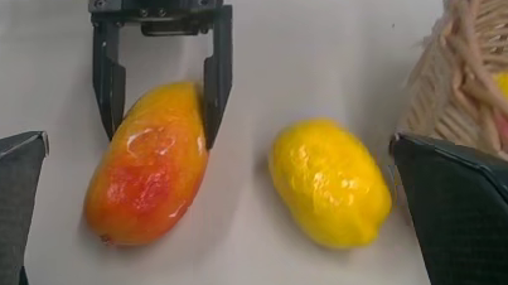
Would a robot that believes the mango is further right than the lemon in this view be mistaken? Yes
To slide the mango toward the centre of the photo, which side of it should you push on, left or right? Left
